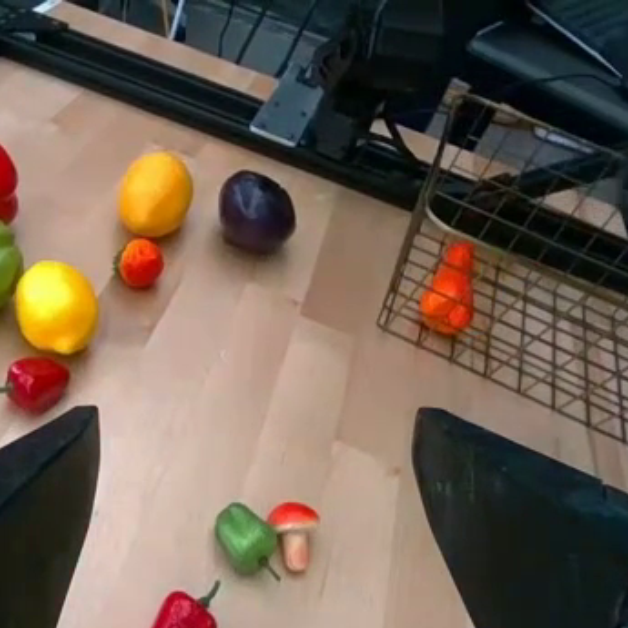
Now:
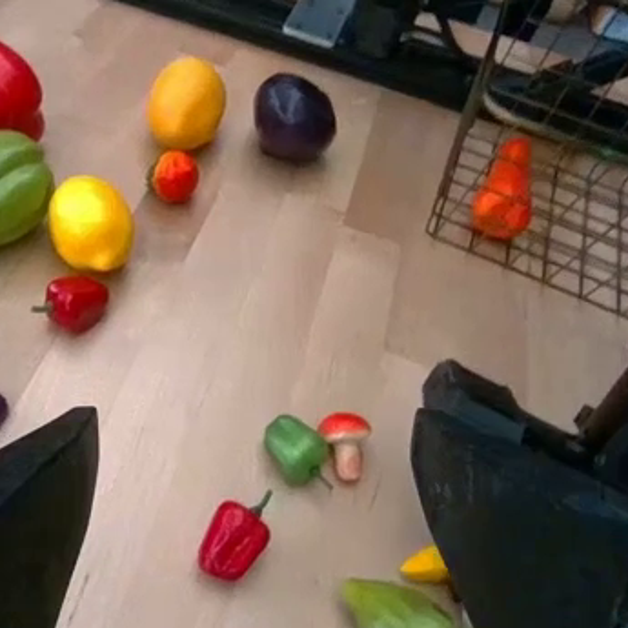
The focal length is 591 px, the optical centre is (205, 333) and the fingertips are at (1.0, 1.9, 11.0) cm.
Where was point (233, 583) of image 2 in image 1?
out of view
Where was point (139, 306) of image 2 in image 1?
[99, 389]
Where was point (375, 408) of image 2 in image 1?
[325, 499]
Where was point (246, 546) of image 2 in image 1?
out of view
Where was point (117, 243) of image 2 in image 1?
[81, 326]
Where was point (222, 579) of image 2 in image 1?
out of view
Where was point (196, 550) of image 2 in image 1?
out of view
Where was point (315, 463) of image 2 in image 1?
[264, 553]
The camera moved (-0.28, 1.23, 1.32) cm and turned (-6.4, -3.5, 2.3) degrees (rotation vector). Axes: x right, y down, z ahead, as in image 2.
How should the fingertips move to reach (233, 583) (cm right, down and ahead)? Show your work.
In image 1: out of view, so can't triangulate
Depth ≈ 28.3 cm
Right of the camera = (x - centre x) × depth / focal length = (233 - 205) × 28.3 / 591 = 1.3 cm
Down from the camera = (y - centre y) × depth / focal length = (583 - 333) × 28.3 / 591 = 12.0 cm
Offset = (right, down, depth) - fingertips = (1.3, 12.0, 28.3) - (1.0, 1.9, 11.0) = (0.3, 10.1, 17.3) cm
Would closing now pinch that exact spot? no
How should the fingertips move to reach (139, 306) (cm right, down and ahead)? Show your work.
In image 1: (99, 389)
Lens distortion: small
Without the rotation = (99, 389) rotated by (6.4, 3.5, -2.3) degrees = (137, 326)
Disparity in y = 326 - 306 = 20 px
Pixels from centre = 326 - 333 = -7 px
Depth = (focal length × move down - pixels from centre × move ahead) / disparity = (591 × 1.23 - (-7) × 1.32) / 20 = (726.93 - (-9.24)) / 20 = 736.17 / 20 = 36.8 cm
Right of the camera = (x - centre x) × depth / focal length = (139 - 205) × 36.8 / 591 = -4.1 cm
Down from the camera = (y - centre y) × depth / focal length = (306 - 333) × 36.8 / 591 = -1.7 cm
Offset = (right, down, depth) - fingertips = (-4.1, -1.7, 36.8) - (1.0, 1.9, 11.0) = (-5.1, -3.6, 25.8) cm
Would closing now pinch that exact spot? no
